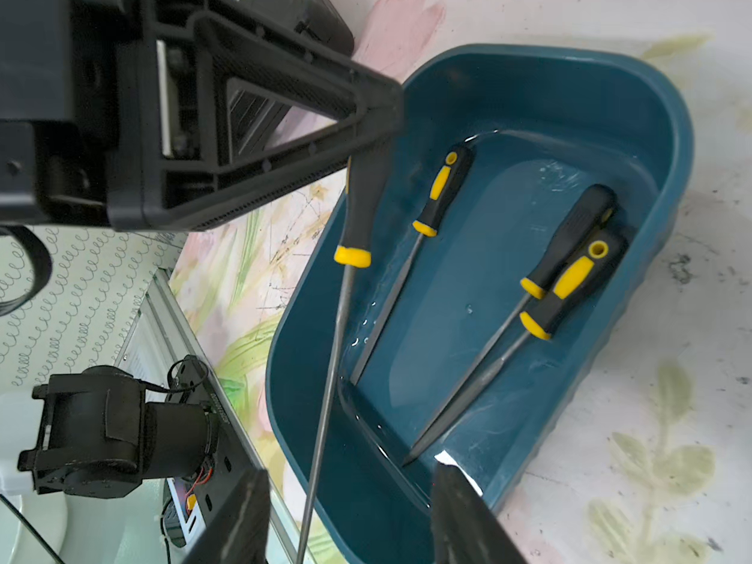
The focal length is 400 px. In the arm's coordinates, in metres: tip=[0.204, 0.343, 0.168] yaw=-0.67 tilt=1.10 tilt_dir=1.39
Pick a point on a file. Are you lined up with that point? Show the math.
File: pixel (351, 218)
Going straight down, the gripper lands at: (505, 480)
Gap right in the image ≈ -0.007 m
Gap up in the image ≈ 0.076 m
Image right, in the arm's axes = (cos(yaw), sin(yaw)) = (cos(-0.67), sin(-0.67)) = (0.784, -0.621)
Image up, in the arm's axes = (-sin(yaw), cos(yaw)) = (0.621, 0.784)
Move = gap right · image right + gap up · image up = -0.007 · (0.784, -0.621) + 0.076 · (0.621, 0.784) = (0.042, 0.064) m
Goal = tip + move = (0.204, 0.343) + (0.042, 0.064) = (0.246, 0.407) m
Distance to move = √(0.042² + 0.064²) = 0.077 m
Lined up (within 0.02 m)? 0.077 ≥ 0.02, so no
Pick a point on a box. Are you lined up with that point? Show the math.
Box: pixel (648, 113)
Going straight down, the gripper lands at: (505, 480)
Gap right in the image ≈ 0.078 m
Gap up in the image ≈ 0.131 m
Image right, in the arm's axes = (cos(yaw), sin(yaw)) = (cos(-0.67), sin(-0.67)) = (0.784, -0.621)
Image up, in the arm's axes = (-sin(yaw), cos(yaw)) = (0.621, 0.784)
Move = gap right · image right + gap up · image up = 0.078 · (0.784, -0.621) + 0.131 · (0.621, 0.784) = (0.143, 0.054) m
Goal = tip + move = (0.204, 0.343) + (0.143, 0.054) = (0.347, 0.397) m
Distance to move = √(0.143² + 0.054²) = 0.153 m
Lined up (within 0.02 m)? 0.153 ≥ 0.02, so no
